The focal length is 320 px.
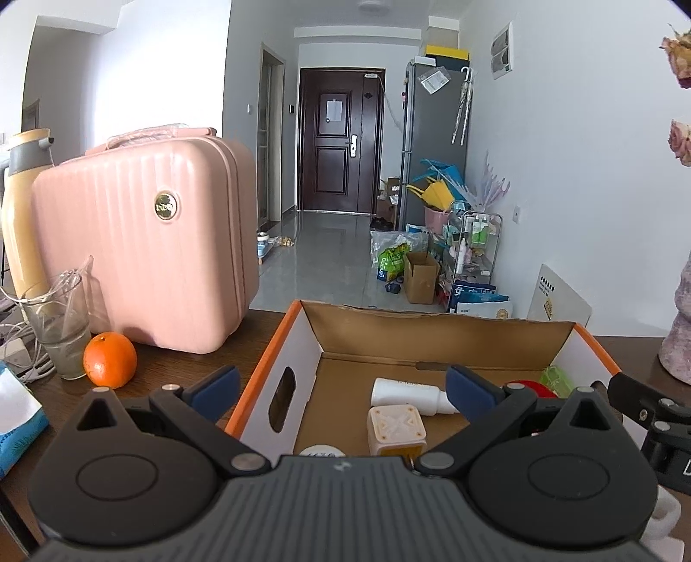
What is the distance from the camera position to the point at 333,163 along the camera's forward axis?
14.024ft

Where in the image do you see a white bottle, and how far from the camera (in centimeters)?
(410, 394), 26.8 centimeters

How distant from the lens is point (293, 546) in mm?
37

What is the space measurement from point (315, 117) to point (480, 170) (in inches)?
109.17

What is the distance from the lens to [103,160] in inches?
9.34

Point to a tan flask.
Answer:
(24, 208)

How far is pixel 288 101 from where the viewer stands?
3.57 m

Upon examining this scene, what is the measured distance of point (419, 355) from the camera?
342 mm

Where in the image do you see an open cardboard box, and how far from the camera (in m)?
(302, 346), 0.308 m

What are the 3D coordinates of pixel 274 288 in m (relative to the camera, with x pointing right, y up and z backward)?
(-0.503, -0.005, -2.292)

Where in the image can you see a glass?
(61, 329)

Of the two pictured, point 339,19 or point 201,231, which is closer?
point 201,231

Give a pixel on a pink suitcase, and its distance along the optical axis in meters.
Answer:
[147, 242], 0.271 meters

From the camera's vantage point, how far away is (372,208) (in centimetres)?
446.3

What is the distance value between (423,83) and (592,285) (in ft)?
7.33

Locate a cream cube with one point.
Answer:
[395,429]

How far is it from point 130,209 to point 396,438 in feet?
1.02

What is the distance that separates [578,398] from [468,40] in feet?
10.62

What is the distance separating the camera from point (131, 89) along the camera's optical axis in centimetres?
202.2

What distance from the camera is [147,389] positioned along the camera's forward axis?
0.924 ft

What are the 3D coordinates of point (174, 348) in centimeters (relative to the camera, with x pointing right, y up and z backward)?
(-19.2, -6.8, -32.6)

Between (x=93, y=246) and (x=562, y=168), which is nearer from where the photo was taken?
(x=93, y=246)

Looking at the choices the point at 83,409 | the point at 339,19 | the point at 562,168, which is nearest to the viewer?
the point at 83,409
